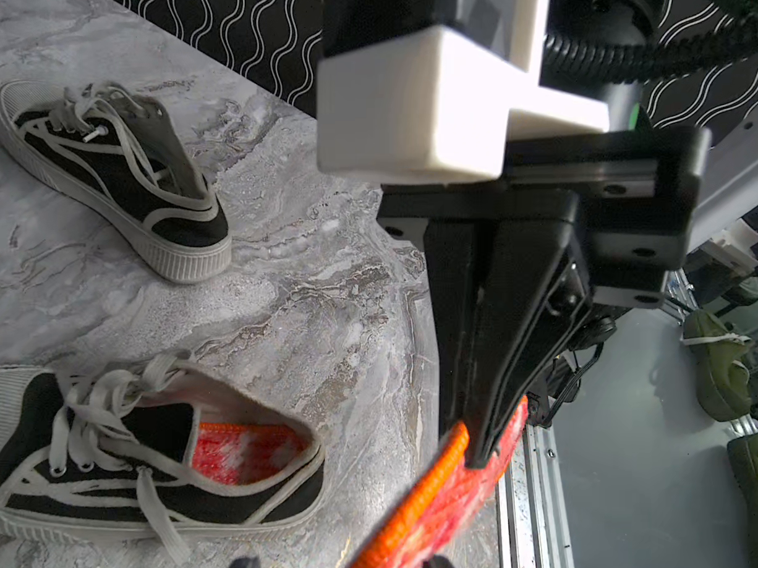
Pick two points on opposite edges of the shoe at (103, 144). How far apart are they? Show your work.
True span ≈ 23.9 cm
Edge pixels: (21, 80), (231, 244)
Span in the image = √((231 − 21)² + (244 − 80)²) = 266 px
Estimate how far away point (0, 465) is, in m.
0.232
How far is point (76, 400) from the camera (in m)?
0.234
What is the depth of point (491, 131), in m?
0.088
